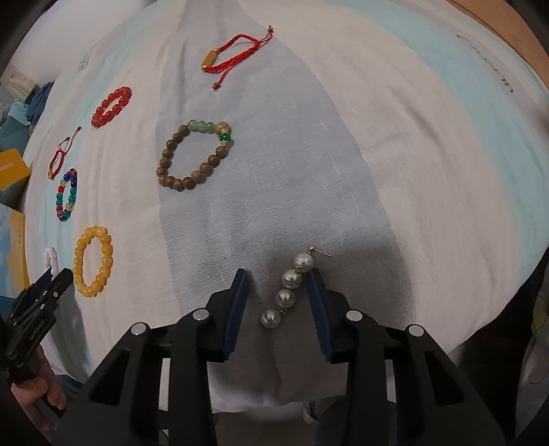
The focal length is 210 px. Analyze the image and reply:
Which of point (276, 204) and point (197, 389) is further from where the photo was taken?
point (276, 204)

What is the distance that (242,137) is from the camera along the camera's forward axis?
0.141 m

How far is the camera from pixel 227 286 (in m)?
0.120

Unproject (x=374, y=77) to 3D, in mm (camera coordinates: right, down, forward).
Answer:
(85, -131, 142)

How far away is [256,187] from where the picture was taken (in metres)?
0.132

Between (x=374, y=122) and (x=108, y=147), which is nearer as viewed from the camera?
(x=374, y=122)

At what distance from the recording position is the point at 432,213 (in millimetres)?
113

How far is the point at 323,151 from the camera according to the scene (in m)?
0.132

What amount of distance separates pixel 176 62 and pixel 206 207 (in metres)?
0.221

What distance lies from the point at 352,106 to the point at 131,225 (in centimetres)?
19.6

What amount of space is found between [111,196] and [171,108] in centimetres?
10.0

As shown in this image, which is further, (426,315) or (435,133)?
(435,133)

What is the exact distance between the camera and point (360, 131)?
0.433 feet

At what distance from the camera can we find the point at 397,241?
113 mm

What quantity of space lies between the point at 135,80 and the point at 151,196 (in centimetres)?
22.5

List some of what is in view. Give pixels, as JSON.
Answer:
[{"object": "wooden bead bracelet", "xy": [171, 178]}]

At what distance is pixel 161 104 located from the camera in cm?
16.6

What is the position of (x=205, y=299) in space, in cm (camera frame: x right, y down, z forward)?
(-4.7, 4.7, 12.0)
